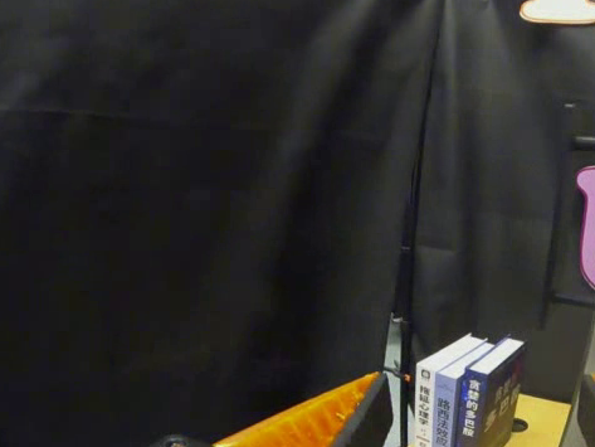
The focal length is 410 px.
**Guess how far point <325, 204> is from the lens.**
641 mm

**Point <345, 294> or point <262, 156>: which one is nearer the camera?**
point <262, 156>

**Depth reading at point <525, 290>?**
682 mm

**How far does the camera sit from point <547, 409>?**
678 mm

**Say the depth of point <540, 383>.**
694 mm

